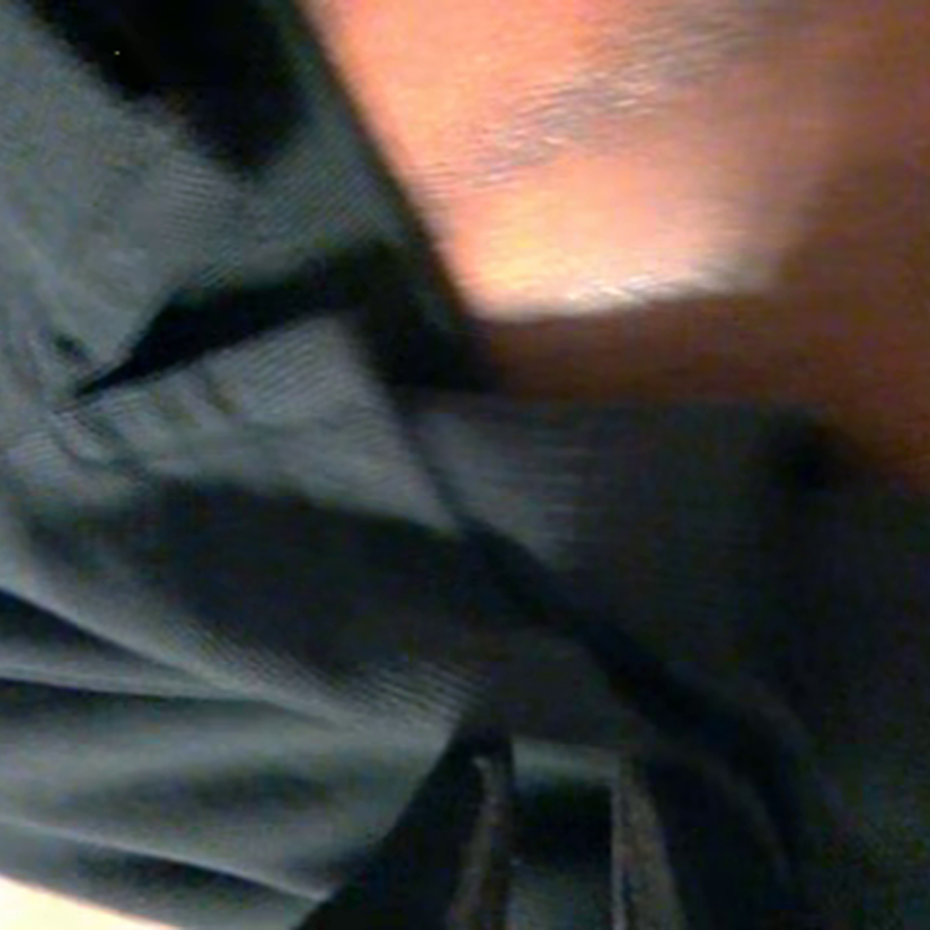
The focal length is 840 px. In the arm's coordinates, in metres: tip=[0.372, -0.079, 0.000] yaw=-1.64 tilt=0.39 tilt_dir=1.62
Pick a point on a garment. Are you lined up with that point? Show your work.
Garment: at (272, 634)
Spot straight below the gripper: (564, 769)
Offset right in the image ≈ -0.041 m
Offset up in the image ≈ 0.005 m
Image right, in the arm's axes = (cos(yaw), sin(yaw)) = (cos(-1.64), sin(-1.64)) = (-0.069, -0.998)
Image up, in the arm's axes = (-sin(yaw), cos(yaw)) = (0.998, -0.069)
Move = offset right * image right + offset up * image up = -0.041 * (-0.069, -0.998) + 0.005 * (0.998, -0.069) = (0.008, 0.041) m
New position = tip + move = (0.372, -0.079) + (0.008, 0.041) = (0.380, -0.038) m
Distance to move = sqrt(0.008^2 + 0.041^2) = 0.042 m
Lined up (within 0.02 m)? 0.042 >= 0.02, so no
